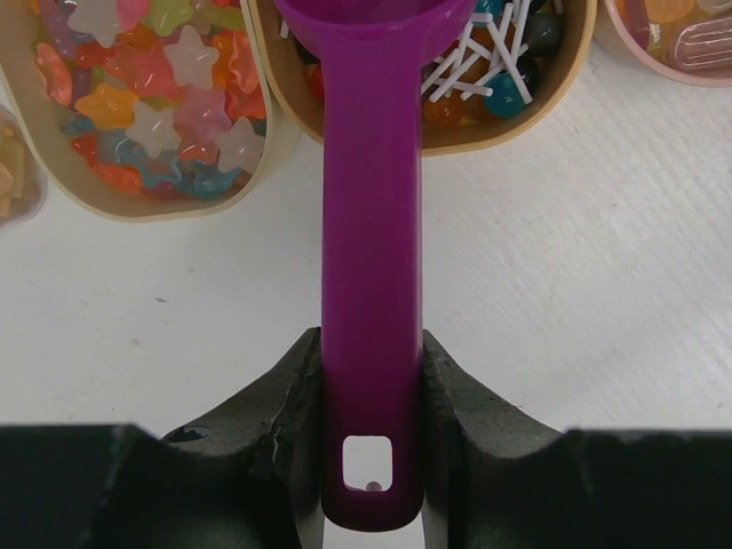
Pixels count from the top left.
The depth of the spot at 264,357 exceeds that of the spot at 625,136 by 8.0 centimeters.
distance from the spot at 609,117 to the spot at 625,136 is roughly 1.0 centimeters
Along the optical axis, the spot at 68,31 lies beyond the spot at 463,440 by 11.8 centimeters.
